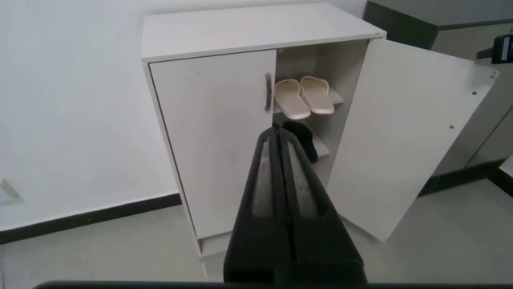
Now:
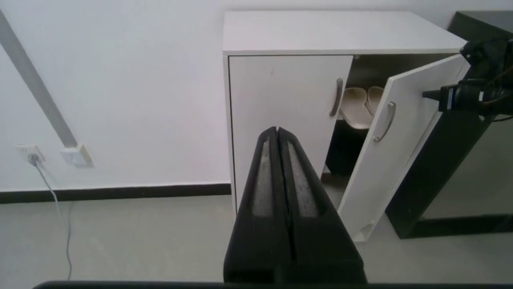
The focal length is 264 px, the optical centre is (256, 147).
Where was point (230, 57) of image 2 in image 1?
[150, 64]
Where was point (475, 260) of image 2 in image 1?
[418, 222]
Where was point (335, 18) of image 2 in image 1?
[258, 14]
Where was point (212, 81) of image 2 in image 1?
[145, 90]
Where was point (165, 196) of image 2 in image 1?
[116, 217]
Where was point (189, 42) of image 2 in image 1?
[111, 51]
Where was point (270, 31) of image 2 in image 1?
[192, 33]
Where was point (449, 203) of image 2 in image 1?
hidden
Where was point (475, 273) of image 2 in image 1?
[419, 233]
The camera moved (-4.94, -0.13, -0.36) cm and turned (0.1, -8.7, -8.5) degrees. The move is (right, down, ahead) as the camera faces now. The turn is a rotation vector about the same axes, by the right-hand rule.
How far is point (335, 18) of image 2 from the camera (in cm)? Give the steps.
In image 1: (258, 14)
Lens distortion: small
Corrected for the turn = (258, 14) rotated by (-0.1, 8.7, 8.5) degrees = (318, 17)
Disparity in x = 318 - 335 = -17 px
Pixels from centre = 318 - 256 = 62 px
Depth = (focal length * move right - pixels from centre * move ahead) / disparity = (264 * (-4.94) - 62 * (-0.36)) / (-17) = (-1304.16 - (-22.32)) / (-17) = -1281.84 / (-17) = 75.4 cm
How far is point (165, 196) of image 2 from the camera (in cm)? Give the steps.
In image 1: (116, 217)
Lens distortion: small
Corrected for the turn = (116, 217) rotated by (-0.1, 8.7, 8.5) degrees = (156, 196)
Disparity in x = 156 - 165 = -9 px, too small to triangulate
Estimated depth ≈ 133.4 cm
